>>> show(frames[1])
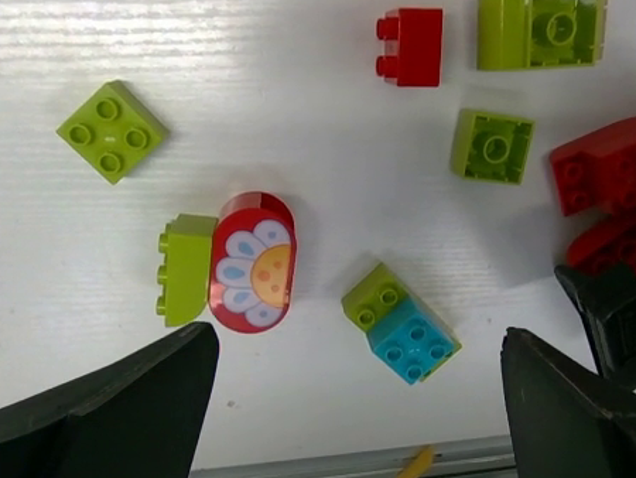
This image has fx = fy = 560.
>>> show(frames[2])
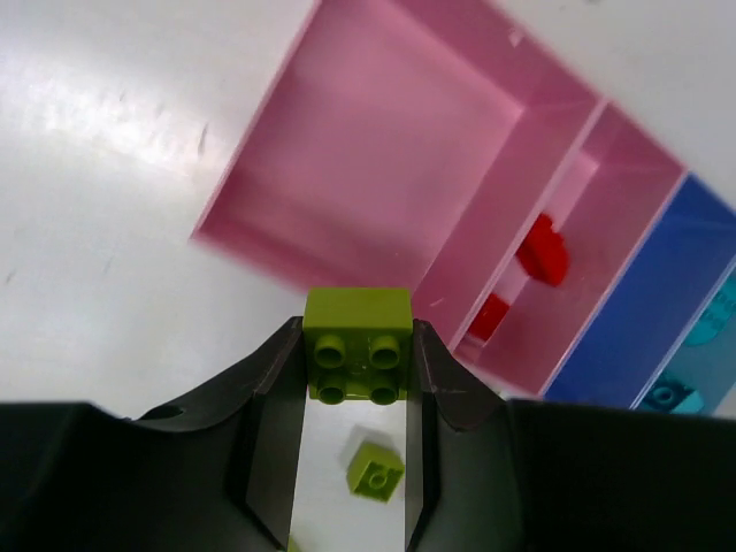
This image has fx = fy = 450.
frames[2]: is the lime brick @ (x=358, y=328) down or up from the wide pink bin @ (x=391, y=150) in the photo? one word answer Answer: down
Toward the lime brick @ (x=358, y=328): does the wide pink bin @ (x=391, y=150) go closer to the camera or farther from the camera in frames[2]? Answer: closer
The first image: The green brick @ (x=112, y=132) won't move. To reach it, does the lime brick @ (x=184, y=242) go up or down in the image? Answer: up
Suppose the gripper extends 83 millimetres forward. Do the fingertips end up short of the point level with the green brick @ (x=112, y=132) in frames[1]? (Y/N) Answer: Y
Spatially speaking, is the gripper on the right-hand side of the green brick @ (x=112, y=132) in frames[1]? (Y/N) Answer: Y
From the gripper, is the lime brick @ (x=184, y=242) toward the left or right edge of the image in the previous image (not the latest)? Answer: left
